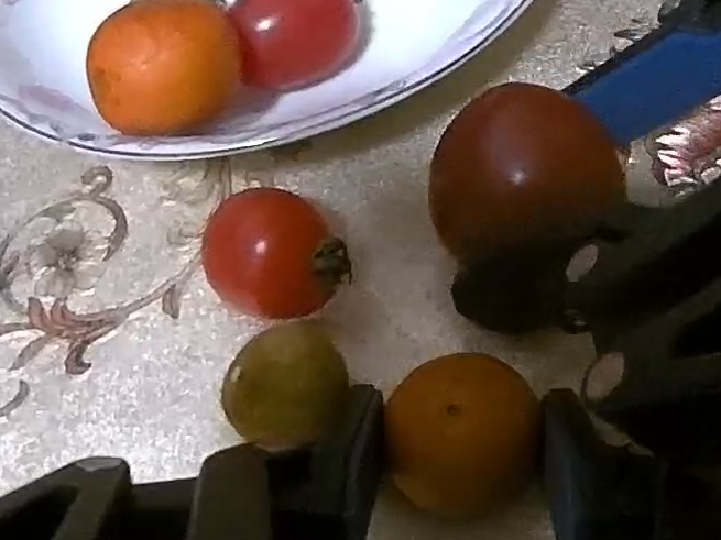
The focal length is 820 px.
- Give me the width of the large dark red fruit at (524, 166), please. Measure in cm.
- 3.8 centimetres
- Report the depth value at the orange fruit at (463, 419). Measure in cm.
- 14.2 centimetres
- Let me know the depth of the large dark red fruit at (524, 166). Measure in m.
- 0.155 metres
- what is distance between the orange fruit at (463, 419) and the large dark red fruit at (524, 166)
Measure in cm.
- 4.9 centimetres
